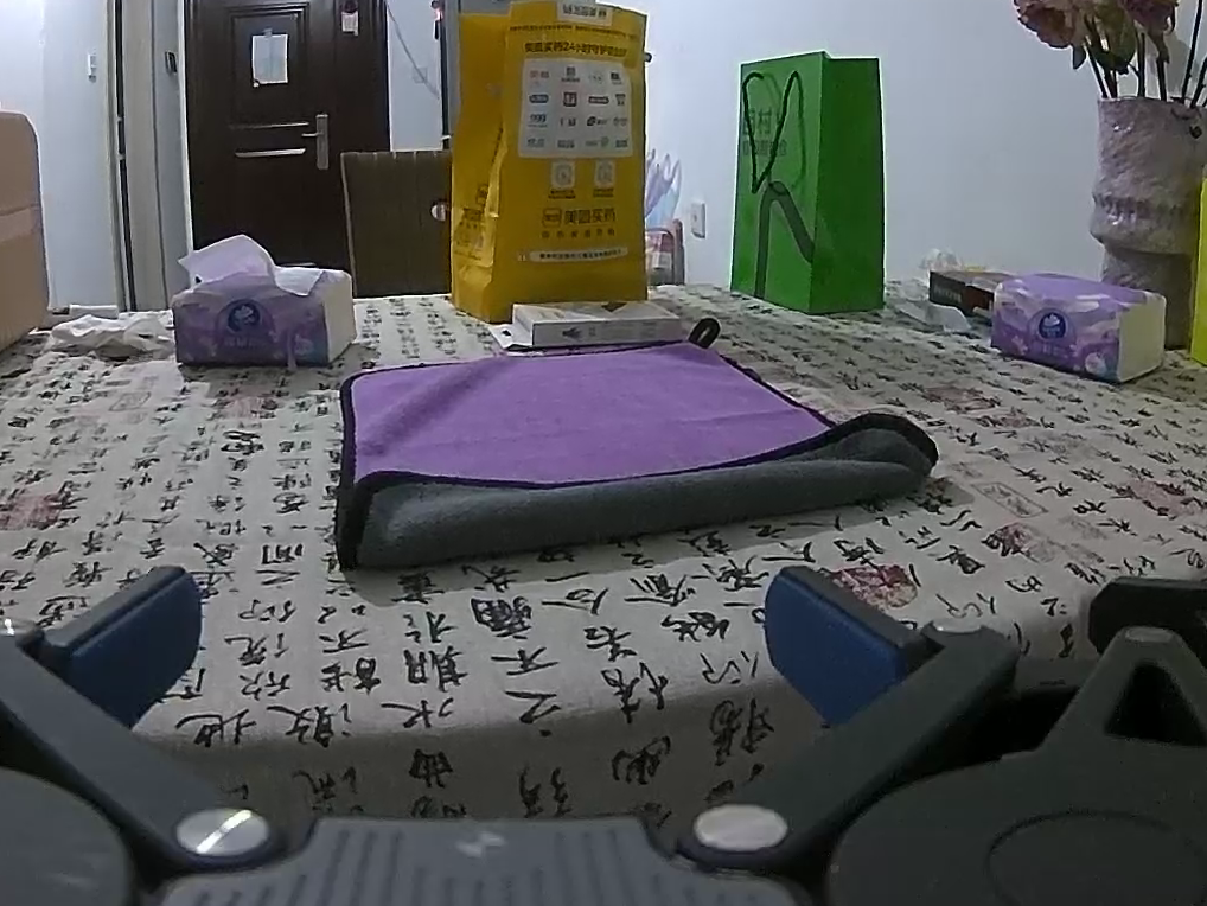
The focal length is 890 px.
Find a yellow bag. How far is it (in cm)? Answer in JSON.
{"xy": [551, 146], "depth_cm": 80.0}
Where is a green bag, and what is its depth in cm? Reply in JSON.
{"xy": [809, 189], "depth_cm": 84.9}
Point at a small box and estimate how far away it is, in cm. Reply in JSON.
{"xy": [1046, 318], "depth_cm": 61.6}
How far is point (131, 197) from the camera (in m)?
4.037
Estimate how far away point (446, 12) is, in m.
3.318
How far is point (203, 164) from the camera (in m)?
4.747
